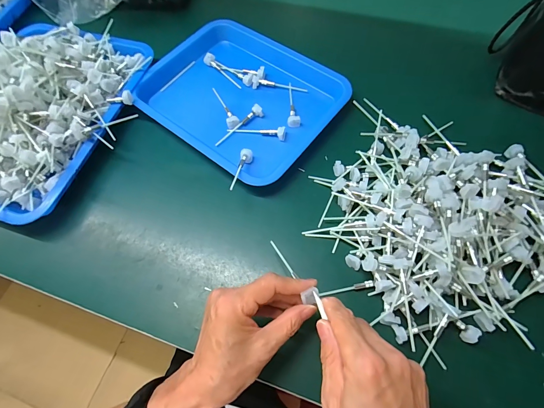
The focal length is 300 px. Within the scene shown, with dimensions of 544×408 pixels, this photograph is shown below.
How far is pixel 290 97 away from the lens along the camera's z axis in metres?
0.46

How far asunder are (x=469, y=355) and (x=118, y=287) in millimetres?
390

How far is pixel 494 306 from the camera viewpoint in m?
0.30

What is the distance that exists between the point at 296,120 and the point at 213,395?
344 millimetres

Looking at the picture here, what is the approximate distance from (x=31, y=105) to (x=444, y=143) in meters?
0.56

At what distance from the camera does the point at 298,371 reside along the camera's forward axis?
307 mm

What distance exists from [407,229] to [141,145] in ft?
1.23

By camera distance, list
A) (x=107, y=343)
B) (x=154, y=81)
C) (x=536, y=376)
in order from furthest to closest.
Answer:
(x=107, y=343) → (x=154, y=81) → (x=536, y=376)

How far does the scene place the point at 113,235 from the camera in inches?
15.03

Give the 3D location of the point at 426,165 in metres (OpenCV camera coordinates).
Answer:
(0.194, -0.048, 0.373)

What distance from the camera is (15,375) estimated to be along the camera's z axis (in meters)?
1.06

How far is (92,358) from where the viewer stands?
1.05 meters

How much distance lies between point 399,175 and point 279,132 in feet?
0.56

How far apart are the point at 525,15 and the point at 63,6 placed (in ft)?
2.31

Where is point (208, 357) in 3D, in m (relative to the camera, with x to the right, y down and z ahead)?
(-0.051, 0.122, 0.238)

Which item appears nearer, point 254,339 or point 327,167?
point 254,339

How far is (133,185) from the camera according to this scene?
412mm

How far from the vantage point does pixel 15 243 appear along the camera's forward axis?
1.317ft

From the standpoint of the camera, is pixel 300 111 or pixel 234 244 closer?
pixel 234 244

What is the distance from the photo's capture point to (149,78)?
1.545 ft

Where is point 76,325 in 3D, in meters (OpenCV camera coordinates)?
(-0.721, 0.450, 1.099)

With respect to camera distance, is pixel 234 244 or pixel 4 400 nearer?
pixel 234 244

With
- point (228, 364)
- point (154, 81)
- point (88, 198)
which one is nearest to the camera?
point (228, 364)
